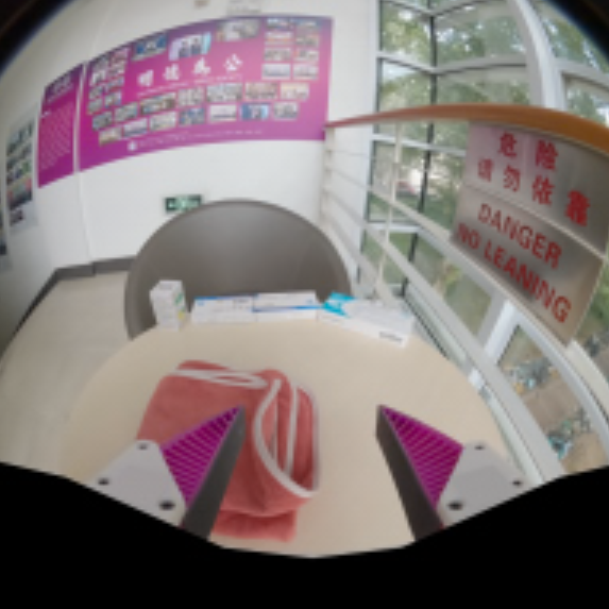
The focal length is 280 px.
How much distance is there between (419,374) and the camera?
37.6cm

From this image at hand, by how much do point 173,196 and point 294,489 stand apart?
7.766 feet

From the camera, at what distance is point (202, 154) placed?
185.7 cm

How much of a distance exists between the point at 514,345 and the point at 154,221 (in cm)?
289.6

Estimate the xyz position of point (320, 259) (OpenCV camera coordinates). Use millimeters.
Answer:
(60, -168, 1042)

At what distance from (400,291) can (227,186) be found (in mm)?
1948

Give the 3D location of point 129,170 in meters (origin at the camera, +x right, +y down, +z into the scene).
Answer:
(-1.495, -1.130, 1.803)

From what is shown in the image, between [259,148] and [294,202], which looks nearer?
[259,148]

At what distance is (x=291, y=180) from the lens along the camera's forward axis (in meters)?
2.074

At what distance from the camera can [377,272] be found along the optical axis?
119.3cm

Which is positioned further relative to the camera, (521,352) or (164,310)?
(521,352)

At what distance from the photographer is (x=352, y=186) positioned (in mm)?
2137

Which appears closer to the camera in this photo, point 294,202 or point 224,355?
point 224,355

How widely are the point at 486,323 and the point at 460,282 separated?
657 millimetres

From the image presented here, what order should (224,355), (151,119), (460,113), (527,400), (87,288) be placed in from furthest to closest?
(87,288) → (151,119) → (527,400) → (460,113) → (224,355)

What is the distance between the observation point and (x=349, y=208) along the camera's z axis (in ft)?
5.051

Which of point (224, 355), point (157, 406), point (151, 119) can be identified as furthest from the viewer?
point (151, 119)

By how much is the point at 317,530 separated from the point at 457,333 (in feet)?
1.830

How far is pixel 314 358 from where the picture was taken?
15.79 inches

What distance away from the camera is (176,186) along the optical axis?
1.975 metres

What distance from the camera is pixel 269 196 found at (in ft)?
7.005

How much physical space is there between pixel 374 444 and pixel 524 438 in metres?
0.326

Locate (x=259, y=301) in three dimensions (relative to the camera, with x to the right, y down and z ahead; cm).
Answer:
(-7.9, -0.6, 48.9)
